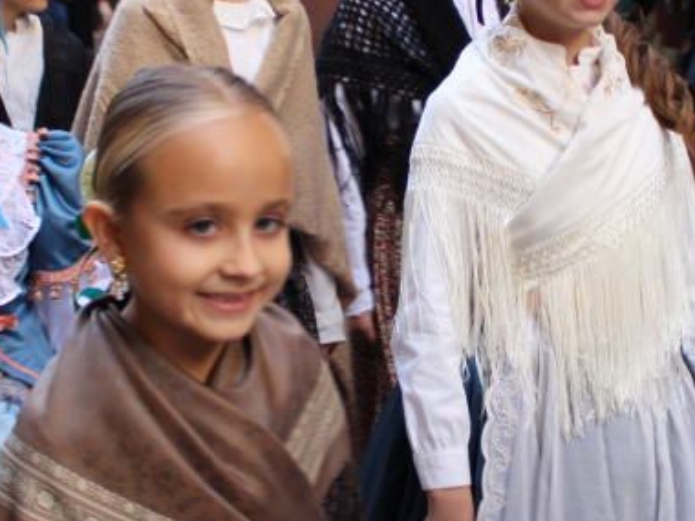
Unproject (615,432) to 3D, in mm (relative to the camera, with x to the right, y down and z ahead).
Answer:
(420, 269, 2355)

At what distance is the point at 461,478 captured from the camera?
2.33m

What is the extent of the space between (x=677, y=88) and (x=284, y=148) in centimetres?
97

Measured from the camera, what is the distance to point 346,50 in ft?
10.9

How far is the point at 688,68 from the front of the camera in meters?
4.08

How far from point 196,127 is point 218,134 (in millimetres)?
26

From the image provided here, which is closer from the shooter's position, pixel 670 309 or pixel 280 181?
pixel 280 181

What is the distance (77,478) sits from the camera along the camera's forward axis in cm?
170

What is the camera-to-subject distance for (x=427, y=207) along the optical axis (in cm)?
238

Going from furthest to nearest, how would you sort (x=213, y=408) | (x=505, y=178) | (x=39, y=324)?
1. (x=39, y=324)
2. (x=505, y=178)
3. (x=213, y=408)

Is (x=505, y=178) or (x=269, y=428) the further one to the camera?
(x=505, y=178)

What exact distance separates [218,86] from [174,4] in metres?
1.57

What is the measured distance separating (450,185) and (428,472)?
451mm

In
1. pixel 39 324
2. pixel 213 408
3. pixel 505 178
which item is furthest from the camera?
pixel 39 324

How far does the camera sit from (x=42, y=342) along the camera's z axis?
9.41ft

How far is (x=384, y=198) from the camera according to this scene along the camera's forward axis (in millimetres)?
3298

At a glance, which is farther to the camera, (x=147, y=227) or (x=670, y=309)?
(x=670, y=309)

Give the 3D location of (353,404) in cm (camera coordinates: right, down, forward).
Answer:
(2, 33, 350)

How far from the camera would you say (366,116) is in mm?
3270

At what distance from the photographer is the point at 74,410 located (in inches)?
67.9

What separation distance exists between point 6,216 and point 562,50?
1.07 m

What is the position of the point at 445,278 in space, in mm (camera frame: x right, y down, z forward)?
(153, 28, 2355)

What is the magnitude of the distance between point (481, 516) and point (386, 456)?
0.31m
